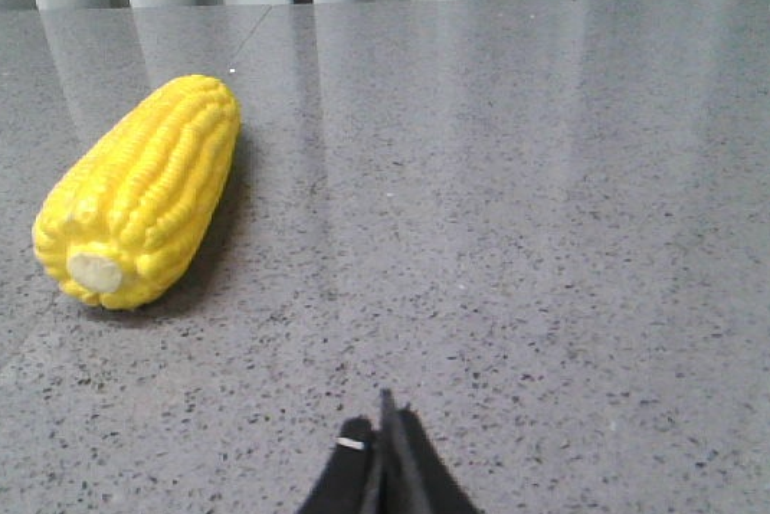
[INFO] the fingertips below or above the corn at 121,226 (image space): Below
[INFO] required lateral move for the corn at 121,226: Left
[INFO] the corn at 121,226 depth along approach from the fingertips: 11.9 centimetres
